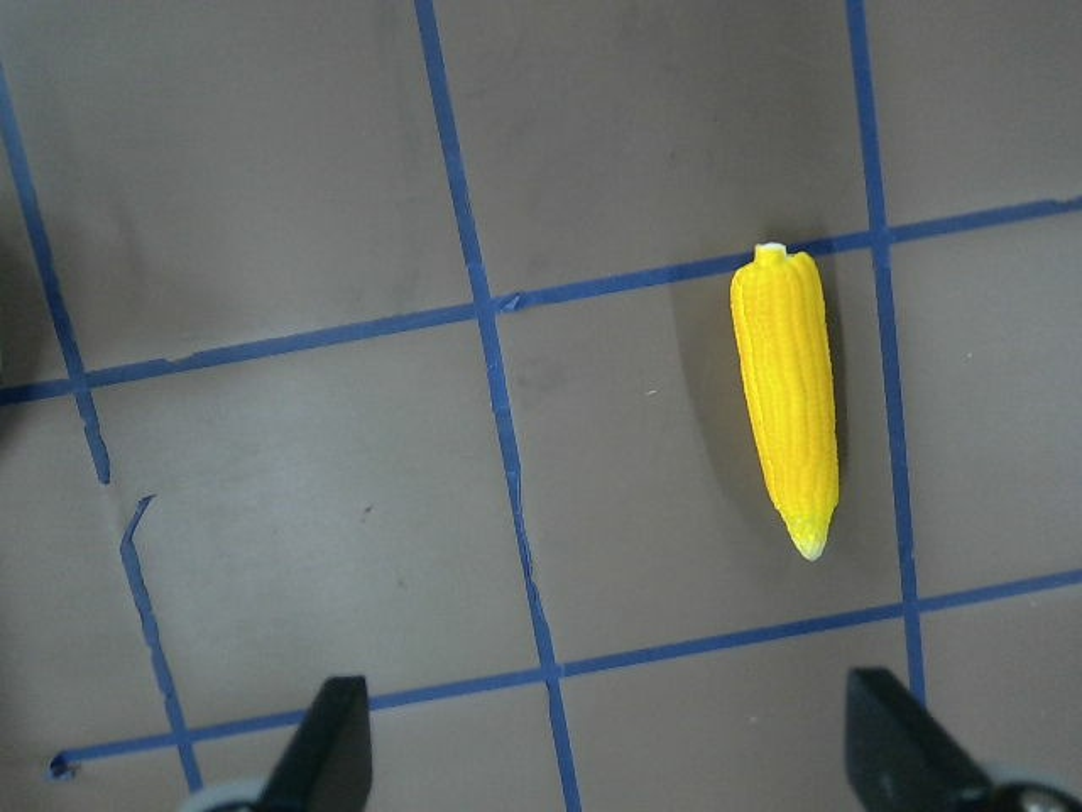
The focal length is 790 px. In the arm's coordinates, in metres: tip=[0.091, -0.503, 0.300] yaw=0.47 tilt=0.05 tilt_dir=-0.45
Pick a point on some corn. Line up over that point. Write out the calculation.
Corn: at (775, 296)
Spot straight below the gripper: (551, 427)
Error right in the picture ≈ 0.120 m
Error up in the picture ≈ 0.076 m
Picture right, in the arm's axes = (cos(yaw), sin(yaw)) = (cos(0.47), sin(0.47)) = (0.892, 0.453)
Picture up, in the arm's axes = (-sin(yaw), cos(yaw)) = (-0.453, 0.892)
Move = error right × picture right + error up × picture up = 0.120 × (0.892, 0.453) + 0.076 × (-0.453, 0.892) = (0.073, 0.122) m
Target = tip + move = (0.091, -0.503) + (0.073, 0.122) = (0.164, -0.381) m
Distance to move = √(0.073² + 0.122²) = 0.142 m
Lined up before the move (within 0.02 m)? 0.142 ≥ 0.02, so no
